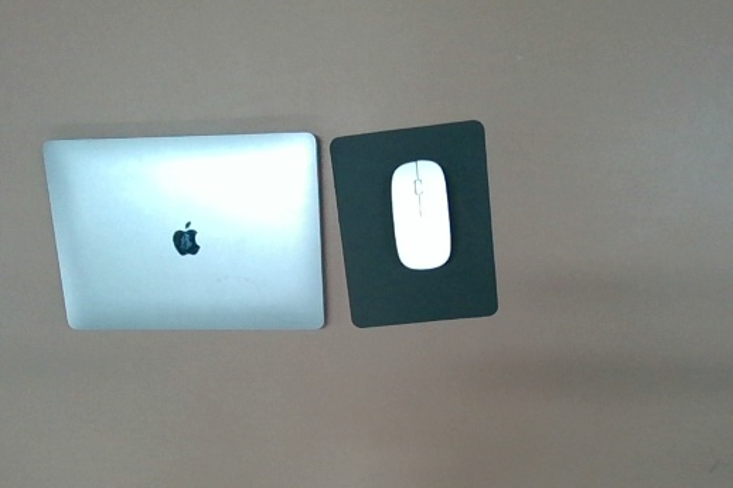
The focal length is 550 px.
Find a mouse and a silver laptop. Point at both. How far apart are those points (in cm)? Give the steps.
Mouse: pixel (420, 217), depth ≈ 57.9 cm
Silver laptop: pixel (186, 234), depth ≈ 60.5 cm
Offset across the image ≈ 25.9 cm
Depth offset = 60.5 − 57.9 = 2.6 cm
Total distance = √(offset across the image² + depth offset²) = √(25.9² + 2.6²) = 26.0 cm
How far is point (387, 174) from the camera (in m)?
0.587
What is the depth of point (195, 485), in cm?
67.6
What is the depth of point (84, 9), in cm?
57.0
